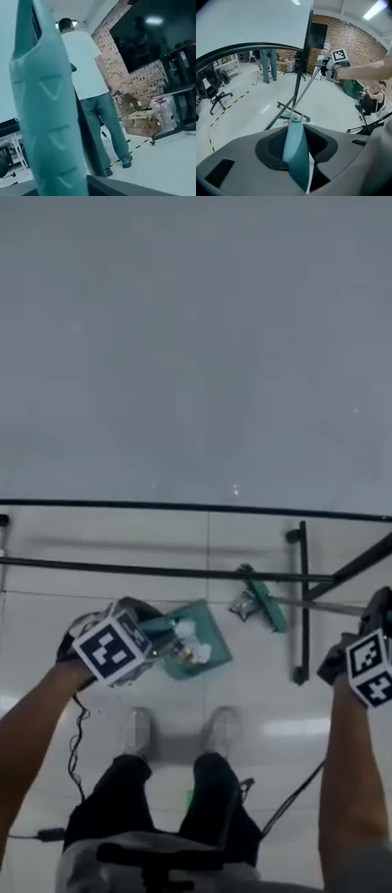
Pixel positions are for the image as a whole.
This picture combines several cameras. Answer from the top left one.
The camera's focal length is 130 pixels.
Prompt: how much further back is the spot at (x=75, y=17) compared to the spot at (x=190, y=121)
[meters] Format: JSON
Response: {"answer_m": 1.33}

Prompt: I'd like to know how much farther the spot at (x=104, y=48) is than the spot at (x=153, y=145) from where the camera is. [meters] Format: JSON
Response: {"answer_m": 1.57}

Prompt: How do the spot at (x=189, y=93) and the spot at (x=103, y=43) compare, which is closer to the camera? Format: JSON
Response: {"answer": "spot at (x=189, y=93)"}

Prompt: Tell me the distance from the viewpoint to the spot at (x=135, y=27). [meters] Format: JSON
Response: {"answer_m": 1.52}

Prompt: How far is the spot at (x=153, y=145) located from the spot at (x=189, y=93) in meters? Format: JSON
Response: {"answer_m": 0.76}

